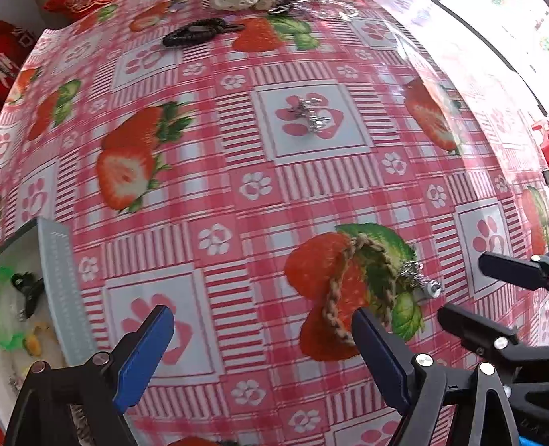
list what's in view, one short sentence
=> A strawberry-print checked tablecloth, a curved beaded strand, small silvery trinkets, a black looped item, part of a grey-white bin with small items in it, and black gripper parts.
How far into the scene is the spot at pixel x=125, y=150, counting from the camera? Tell me briefly.
=> 15.5 cm or so.
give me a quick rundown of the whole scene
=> The camera looks down on a table covered with a red, pink and white checked cloth printed with strawberries and flowers. A curved beaded strand and a few small silvery pieces lie on it, with more small items toward the far edge. A grey-white bin is partly in view at the left, and black gripper parts show along the bottom and right.
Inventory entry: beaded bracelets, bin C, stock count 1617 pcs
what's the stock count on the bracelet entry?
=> 1617 pcs
Between the white tray @ x=59, y=271 and the spot at pixel x=125, y=150, how far is it? Answer in a sentence.
=> They're about 10.0 cm apart.
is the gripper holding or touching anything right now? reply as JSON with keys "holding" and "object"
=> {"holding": false, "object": null}
Tell which is farther away: the white tray @ x=59, y=271 or the silver trinket @ x=310, y=113. Tell me briefly.
=> Looks like the silver trinket.
Quick one: depth of the spot at pixel x=183, y=437? Answer in a sentence.
=> The depth is 10.8 cm.
